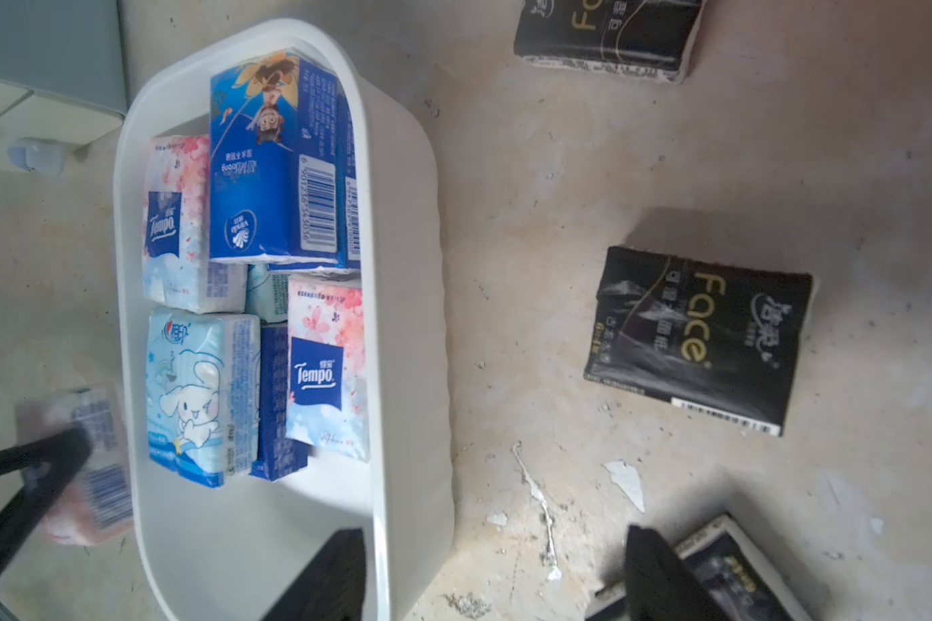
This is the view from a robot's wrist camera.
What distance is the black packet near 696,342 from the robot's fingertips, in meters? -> roughly 0.091 meters
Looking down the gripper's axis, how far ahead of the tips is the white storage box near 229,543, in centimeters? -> About 9.8 centimeters.
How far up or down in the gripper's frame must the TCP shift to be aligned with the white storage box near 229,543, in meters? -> 0.129 meters down.
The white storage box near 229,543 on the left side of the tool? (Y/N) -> Y
